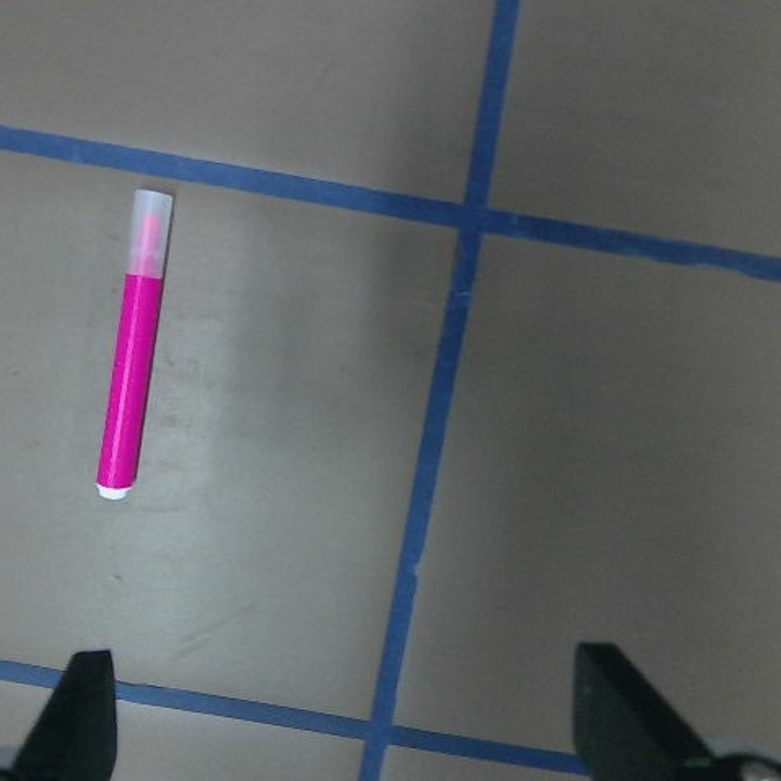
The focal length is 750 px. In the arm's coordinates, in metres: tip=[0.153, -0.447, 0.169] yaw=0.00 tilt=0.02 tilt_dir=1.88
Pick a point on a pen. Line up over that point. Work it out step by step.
Pen: pixel (132, 366)
Where the gripper would land: (314, 484)
Gap right in the image ~ -0.077 m
Gap up in the image ~ 0.055 m
Image right, in the arm's axes = (cos(yaw), sin(yaw)) = (cos(0.00), sin(0.00)) = (1.000, 0.000)
Image up, in the arm's axes = (-sin(yaw), cos(yaw)) = (0.000, 1.000)
Move = gap right * image right + gap up * image up = -0.077 * (1.000, 0.000) + 0.055 * (0.000, 1.000) = (-0.077, 0.055) m
Goal = tip + move = (0.153, -0.447) + (-0.077, 0.055) = (0.076, -0.392) m
Length of the move = sqrt((-0.077)**2 + 0.055**2) = 0.095 m
Already lined up (within 0.02 m)? 0.095 >= 0.02, so no
